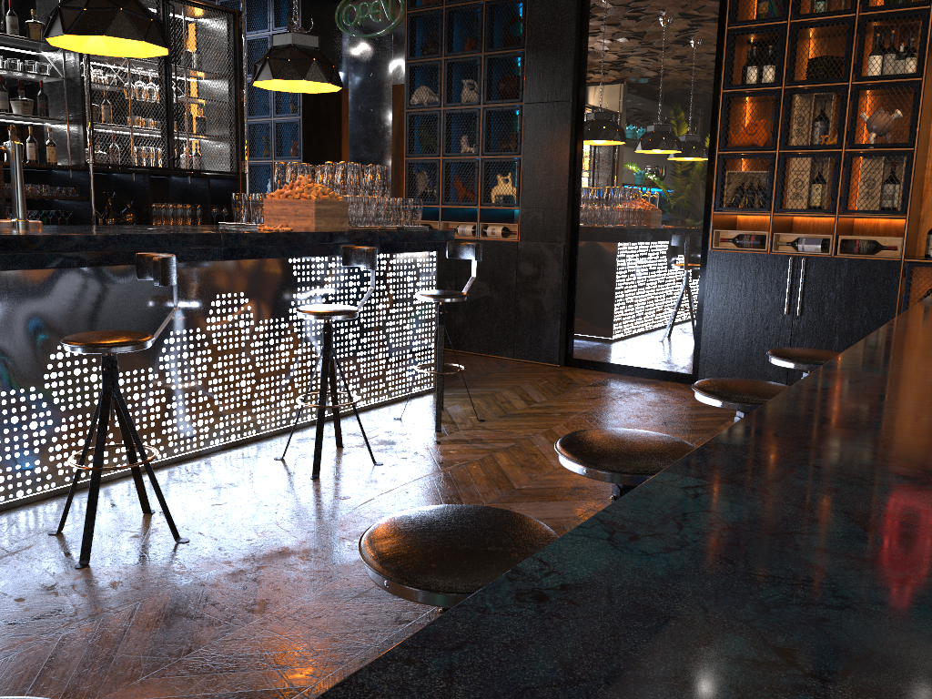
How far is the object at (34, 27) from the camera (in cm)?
631.4
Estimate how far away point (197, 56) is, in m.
7.52
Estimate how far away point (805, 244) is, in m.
5.66
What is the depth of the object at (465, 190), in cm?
738.5
